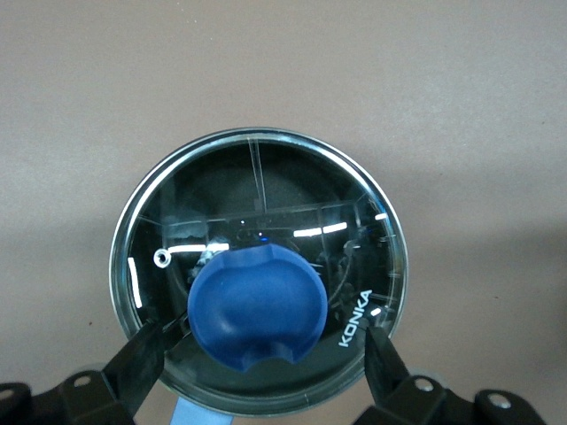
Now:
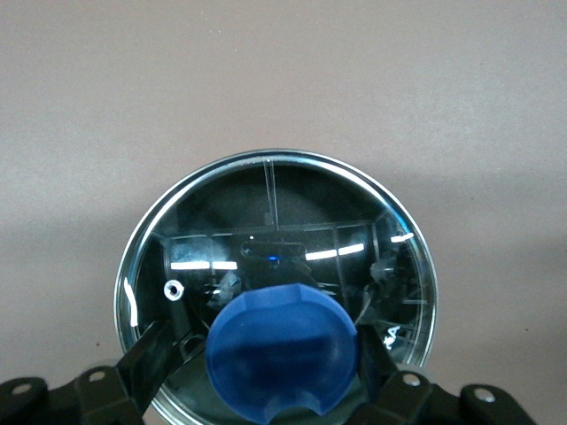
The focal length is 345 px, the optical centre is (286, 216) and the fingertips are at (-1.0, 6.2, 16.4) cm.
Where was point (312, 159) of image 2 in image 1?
[292, 138]
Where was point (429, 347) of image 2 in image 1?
[400, 314]
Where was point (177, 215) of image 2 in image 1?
[166, 198]
